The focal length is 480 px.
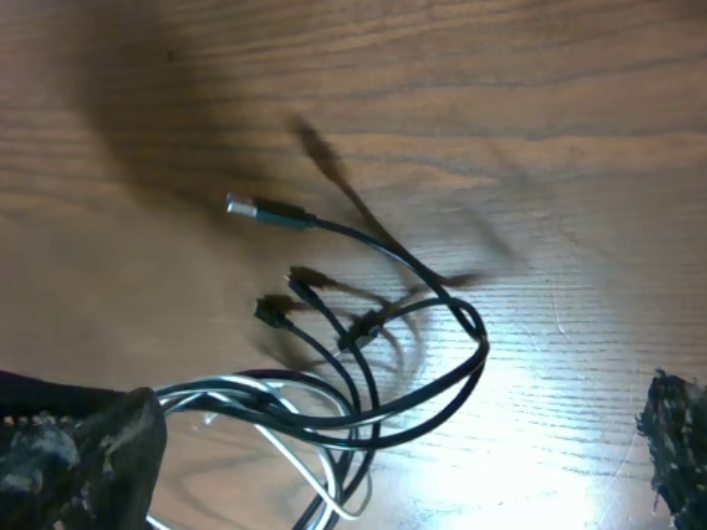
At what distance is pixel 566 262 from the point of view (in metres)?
0.24

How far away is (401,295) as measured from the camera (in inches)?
10.98

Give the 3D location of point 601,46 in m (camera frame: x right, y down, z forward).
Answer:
(0.115, -0.102, 0.212)

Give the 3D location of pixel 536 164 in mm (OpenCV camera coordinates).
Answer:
(93, -51, 234)

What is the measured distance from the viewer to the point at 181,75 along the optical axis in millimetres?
302

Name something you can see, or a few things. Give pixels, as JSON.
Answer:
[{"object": "cables", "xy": [368, 384]}]

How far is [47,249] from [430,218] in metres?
0.30

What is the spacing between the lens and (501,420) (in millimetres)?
273

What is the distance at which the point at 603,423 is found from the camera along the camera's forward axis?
25.0 cm

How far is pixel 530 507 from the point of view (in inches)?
10.94

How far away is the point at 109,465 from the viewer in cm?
8.0

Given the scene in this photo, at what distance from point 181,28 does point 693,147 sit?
0.943 feet

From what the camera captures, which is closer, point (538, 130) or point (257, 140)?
point (538, 130)

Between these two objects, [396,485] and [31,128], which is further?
[31,128]

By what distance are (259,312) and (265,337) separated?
0.02 metres

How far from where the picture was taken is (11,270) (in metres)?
0.40

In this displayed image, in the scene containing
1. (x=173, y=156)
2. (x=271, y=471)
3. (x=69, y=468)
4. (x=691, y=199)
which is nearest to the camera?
(x=69, y=468)

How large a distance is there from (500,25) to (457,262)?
0.399 feet
